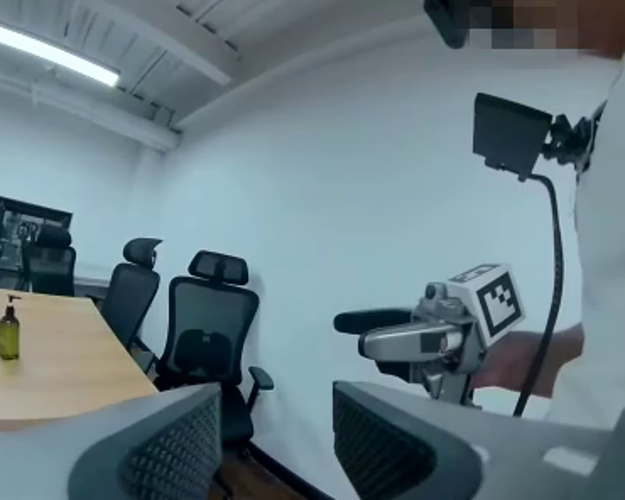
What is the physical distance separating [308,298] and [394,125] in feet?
3.037

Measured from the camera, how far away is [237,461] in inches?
48.10

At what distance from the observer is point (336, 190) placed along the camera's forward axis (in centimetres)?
124.6

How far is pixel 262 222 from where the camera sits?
4.858 feet

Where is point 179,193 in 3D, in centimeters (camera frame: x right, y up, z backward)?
(-116.5, 51.7, -206.4)

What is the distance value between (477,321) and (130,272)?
132.1 centimetres

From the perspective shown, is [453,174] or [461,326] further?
[453,174]

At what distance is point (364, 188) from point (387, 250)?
316 mm

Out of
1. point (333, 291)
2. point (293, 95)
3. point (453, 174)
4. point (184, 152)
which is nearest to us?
point (453, 174)

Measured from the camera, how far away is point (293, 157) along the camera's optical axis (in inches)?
56.22

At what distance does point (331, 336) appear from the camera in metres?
1.155

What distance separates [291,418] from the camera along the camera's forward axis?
1.191 m

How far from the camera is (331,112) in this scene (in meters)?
1.330

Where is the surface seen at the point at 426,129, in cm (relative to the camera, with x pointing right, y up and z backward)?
(50.8, 53.5, -104.6)

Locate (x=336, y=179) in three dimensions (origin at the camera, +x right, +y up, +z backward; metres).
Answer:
(0.124, 0.349, -1.255)

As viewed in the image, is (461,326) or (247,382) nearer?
(461,326)

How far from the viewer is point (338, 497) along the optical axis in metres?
0.986

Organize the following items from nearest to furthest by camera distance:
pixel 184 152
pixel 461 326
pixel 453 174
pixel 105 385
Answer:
pixel 461 326 → pixel 105 385 → pixel 453 174 → pixel 184 152

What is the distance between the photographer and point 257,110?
1.673 meters

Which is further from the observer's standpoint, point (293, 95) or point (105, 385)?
point (293, 95)

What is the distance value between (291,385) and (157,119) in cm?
302.4

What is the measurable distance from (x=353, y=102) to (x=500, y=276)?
4.299 ft

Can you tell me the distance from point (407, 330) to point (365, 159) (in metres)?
1.099
